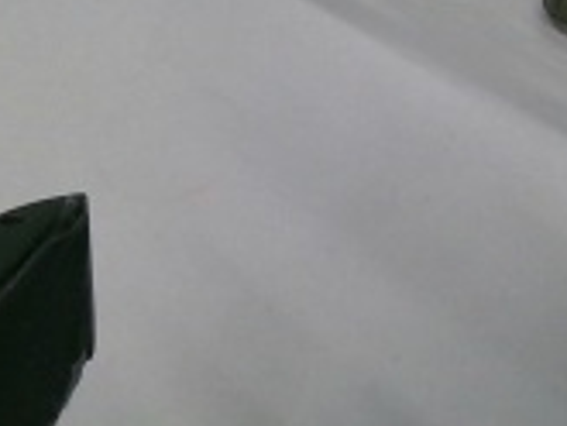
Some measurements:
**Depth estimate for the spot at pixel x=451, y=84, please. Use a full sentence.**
The camera sees the spot at pixel x=451, y=84 at a depth of 193 millimetres.

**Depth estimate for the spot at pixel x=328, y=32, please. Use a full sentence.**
The camera sees the spot at pixel x=328, y=32 at a depth of 211 millimetres.

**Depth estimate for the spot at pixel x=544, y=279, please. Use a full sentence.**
The camera sees the spot at pixel x=544, y=279 at a depth of 157 millimetres.

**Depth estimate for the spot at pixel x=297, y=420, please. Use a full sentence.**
The camera sees the spot at pixel x=297, y=420 at a depth of 147 millimetres.

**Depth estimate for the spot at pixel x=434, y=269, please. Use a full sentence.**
The camera sees the spot at pixel x=434, y=269 at a depth of 162 millimetres.

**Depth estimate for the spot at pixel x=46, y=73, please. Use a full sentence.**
The camera sees the spot at pixel x=46, y=73 at a depth of 216 millimetres.

